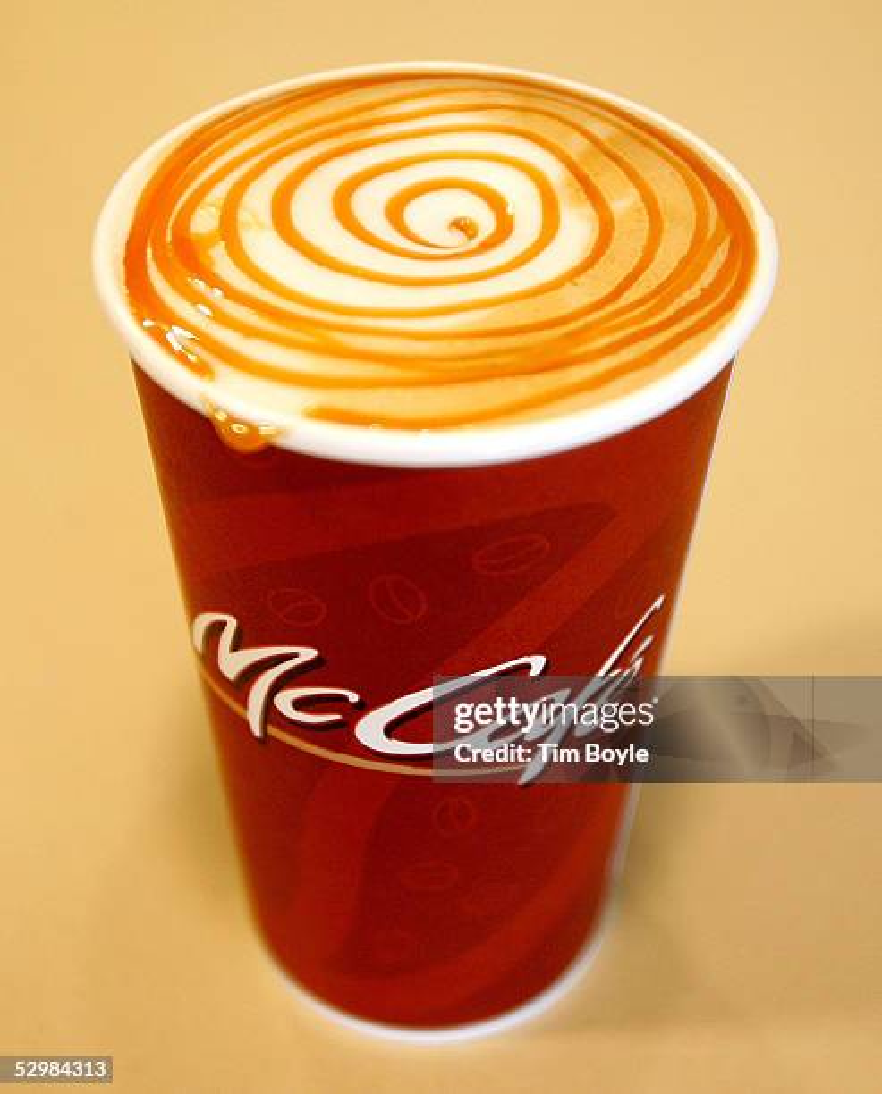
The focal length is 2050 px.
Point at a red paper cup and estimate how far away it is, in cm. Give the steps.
Pixel: (403, 617)
Opposite edges: (396, 1032), (460, 67)
Apparent span = √((460 − 396)² + (1032 − 67)²) = 967 px
Physical span ≈ 13.4 cm
Distance = focal length × physical span ÷ apparent span = 2050 × 13.4 ÷ 967 = 28.4 cm
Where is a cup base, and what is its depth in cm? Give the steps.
Pixel: (457, 1030)
Opposite edges: (303, 1001), (585, 973)
Apparent span = √((585 − 303)² + (1001 − 973)²) = 283 px
Physical span ≈ 4.8 cm
Distance = focal length × physical span ÷ apparent span = 2050 × 4.8 ÷ 283 = 34.8 cm
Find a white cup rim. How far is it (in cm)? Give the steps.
Pixel: (432, 442)
Opposite edges: (99, 292), (748, 329)
Apparent span = √((748 − 99)² + (329 − 292)²) = 650 px
Physical span ≈ 8.2 cm
Distance = focal length × physical span ÷ apparent span = 2050 × 8.2 ÷ 650 = 25.9 cm
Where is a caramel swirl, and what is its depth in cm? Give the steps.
Pixel: (432, 249)
Opposite edges: (126, 254), (754, 249)
Apparent span = √((754 − 126)² + (254 − 249)²) = 628 px
Physical span ≈ 8.7 cm
Distance = focal length × physical span ÷ apparent span = 2050 × 8.7 ÷ 628 = 28.4 cm
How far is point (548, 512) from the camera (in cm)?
26.6
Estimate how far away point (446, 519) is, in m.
0.263
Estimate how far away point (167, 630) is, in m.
0.422
